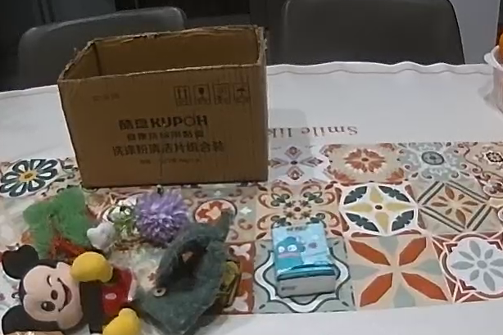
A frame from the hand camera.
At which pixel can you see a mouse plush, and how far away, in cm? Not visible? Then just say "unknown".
(70, 289), 42 cm
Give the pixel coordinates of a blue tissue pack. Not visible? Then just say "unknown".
(301, 267)
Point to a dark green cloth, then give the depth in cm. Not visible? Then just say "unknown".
(189, 280), 44 cm
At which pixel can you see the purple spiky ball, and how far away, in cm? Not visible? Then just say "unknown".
(158, 216), 50 cm
